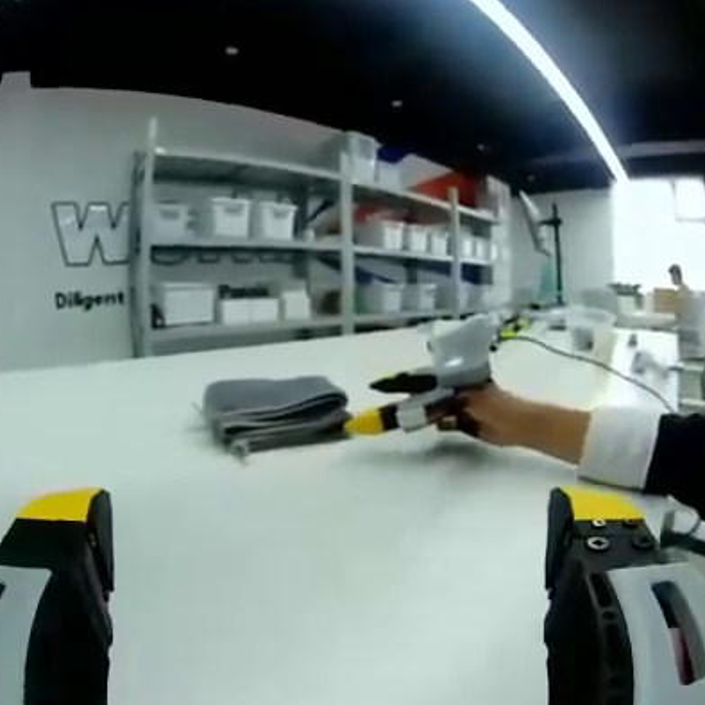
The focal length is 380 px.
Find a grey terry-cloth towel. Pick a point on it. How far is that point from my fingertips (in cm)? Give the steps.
Where the fingertips would meet: pixel (316, 472), depth: about 12.4 cm
Grey terry-cloth towel: pixel (254, 416), depth: about 45.2 cm
Forward = object depth - fingertip depth = 45.2 - 12.4 = 32.8 cm
Right of the fingertips: about -8.2 cm
Down from the fingertips: about 6.0 cm
Distance = sqrt(forward^2 + right^2 + down^2) = sqrt(32.8^2 + (-8.2)^2 + 6.0^2) = 34.3 cm
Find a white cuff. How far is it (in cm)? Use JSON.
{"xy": [621, 433], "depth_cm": 28.4}
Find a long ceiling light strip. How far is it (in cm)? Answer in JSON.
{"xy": [553, 72], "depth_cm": 198.8}
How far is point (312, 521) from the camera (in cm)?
30.0
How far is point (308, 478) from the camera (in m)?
0.379
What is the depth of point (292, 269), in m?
3.336
